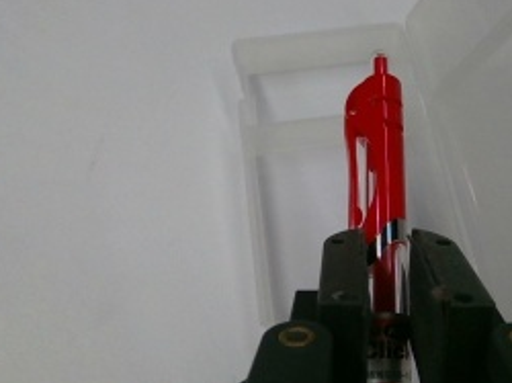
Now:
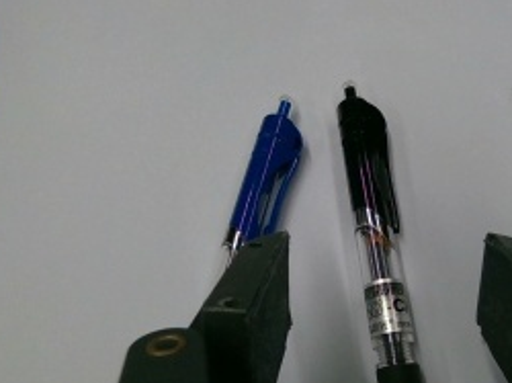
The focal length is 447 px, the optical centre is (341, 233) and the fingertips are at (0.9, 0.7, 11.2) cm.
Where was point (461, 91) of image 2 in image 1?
[42, 172]
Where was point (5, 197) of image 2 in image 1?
out of view
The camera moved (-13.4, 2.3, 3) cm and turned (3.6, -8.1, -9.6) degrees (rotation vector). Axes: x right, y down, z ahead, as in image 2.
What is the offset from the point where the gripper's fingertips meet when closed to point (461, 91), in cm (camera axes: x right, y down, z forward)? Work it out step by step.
Same point in image 1: (42, 172)
Lens distortion: small
Corrected for the turn = (42, 172) rotated by (-3.6, 8.1, 9.6) degrees = (139, 164)
Parallax in x = 139 - 461 = -322 px
Pixels from centre = 139 - 341 = -202 px
Depth = (focal length · move right - pixels from centre · move ahead) / parallax = (447 · (-13.4) - (-202) · 3) / (-322) = (-5989.8 - (-606)) / (-322) = -5383.8 / (-322) = 16.7 cm
Right of the camera = (x - centre x) · depth / focal length = (461 - 341) · 16.7 / 447 = 4.5 cm
Down from the camera = (y - centre y) · depth / focal length = (91 - 233) · 16.7 / 447 = -5.3 cm
Offset = (right, down, depth) - fingertips = (4.5, -5.3, 16.7) - (0.9, 0.7, 11.2) = (3.6, -6.0, 5.5) cm
If I closed now, would that point be between the fingertips? no
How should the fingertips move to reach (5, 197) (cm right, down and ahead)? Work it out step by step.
Same point in image 1: out of view, so can't triangulate
Estimated depth ≈ 15.3 cm
Right of the camera = (x - centre x) · depth / focal length = (5 - 341) · 15.3 / 447 = -11.5 cm
Down from the camera = (y - centre y) · depth / focal length = (197 - 233) · 15.3 / 447 = -1.2 cm
Offset = (right, down, depth) - fingertips = (-11.5, -1.2, 15.3) - (0.9, 0.7, 11.2) = (-12.4, -1.9, 4.1) cm
If I closed now, would that point be between the fingertips? no
